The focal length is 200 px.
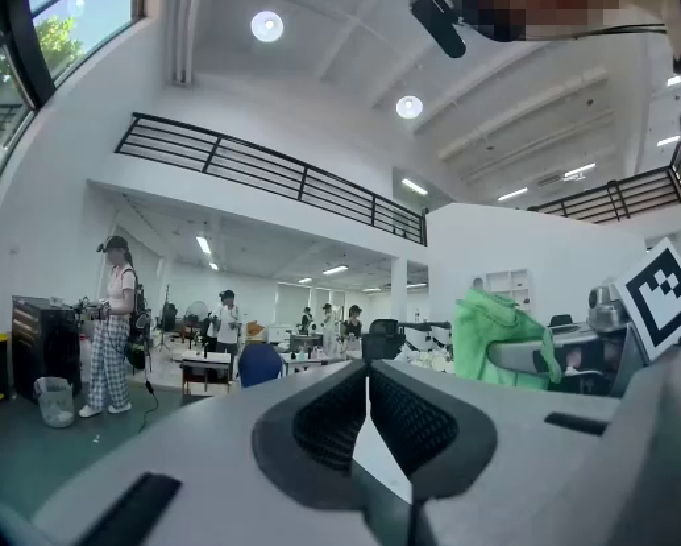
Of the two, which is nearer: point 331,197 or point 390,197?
point 331,197

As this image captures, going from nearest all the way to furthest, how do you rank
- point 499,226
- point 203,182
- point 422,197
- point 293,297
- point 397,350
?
point 397,350, point 203,182, point 499,226, point 422,197, point 293,297

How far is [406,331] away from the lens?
2.84 meters

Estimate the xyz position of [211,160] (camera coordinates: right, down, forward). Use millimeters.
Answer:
(-1963, -1643, 2483)

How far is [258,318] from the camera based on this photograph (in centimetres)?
683.5

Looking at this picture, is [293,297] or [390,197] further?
[293,297]

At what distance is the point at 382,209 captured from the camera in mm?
4041

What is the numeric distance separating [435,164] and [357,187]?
319.7cm

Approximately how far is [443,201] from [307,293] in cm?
587.3

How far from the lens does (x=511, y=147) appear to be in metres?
3.84

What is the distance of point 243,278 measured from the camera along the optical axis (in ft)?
22.07

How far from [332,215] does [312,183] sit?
0.76m

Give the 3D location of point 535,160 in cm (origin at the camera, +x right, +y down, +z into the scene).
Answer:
(596.3, -350.2, 390.3)

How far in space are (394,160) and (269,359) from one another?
4.69 meters

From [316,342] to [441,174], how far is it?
244.40 inches

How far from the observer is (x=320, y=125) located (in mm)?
3454

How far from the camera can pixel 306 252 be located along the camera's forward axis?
14.399 ft

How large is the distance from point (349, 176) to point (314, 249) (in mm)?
1693

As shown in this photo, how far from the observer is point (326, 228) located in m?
3.08

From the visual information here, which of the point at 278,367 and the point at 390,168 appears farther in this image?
the point at 390,168

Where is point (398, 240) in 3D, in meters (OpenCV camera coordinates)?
(1.152, -0.646, 3.810)

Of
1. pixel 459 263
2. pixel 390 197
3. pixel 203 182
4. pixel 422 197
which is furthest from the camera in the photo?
pixel 422 197

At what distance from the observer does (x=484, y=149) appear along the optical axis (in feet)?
14.07
